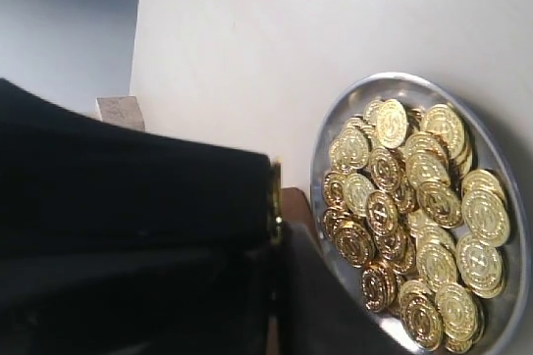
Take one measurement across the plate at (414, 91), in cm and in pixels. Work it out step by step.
Actual span ≈ 19.6 cm
Opposite edges: (334, 103), (512, 335)
Apparent span = √((512 − 334)² + (335 − 103)²) = 292 px
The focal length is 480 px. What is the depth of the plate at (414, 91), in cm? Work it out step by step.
Depth = focal length × actual span / apparent span = 480 × 19.6 / 292 = 32.2 cm
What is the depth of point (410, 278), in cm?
34.5
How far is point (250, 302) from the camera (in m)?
0.080
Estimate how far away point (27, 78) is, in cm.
114.6
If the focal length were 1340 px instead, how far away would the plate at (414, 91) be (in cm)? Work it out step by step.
Depth = focal length × actual span / apparent span = 1340 × 19.6 / 292 = 89.9 cm
